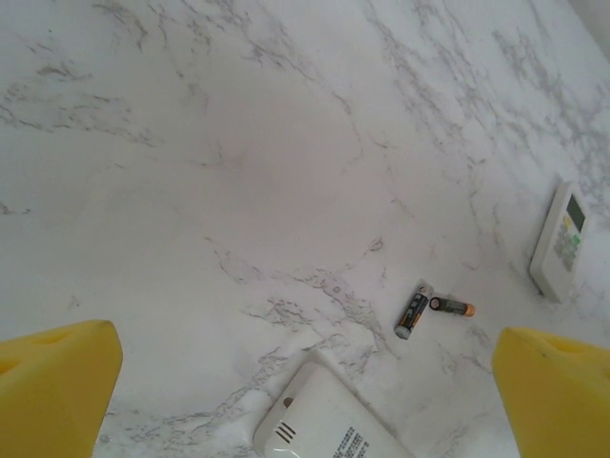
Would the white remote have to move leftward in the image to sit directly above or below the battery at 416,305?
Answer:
Yes
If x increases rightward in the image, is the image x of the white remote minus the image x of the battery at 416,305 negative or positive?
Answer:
Positive
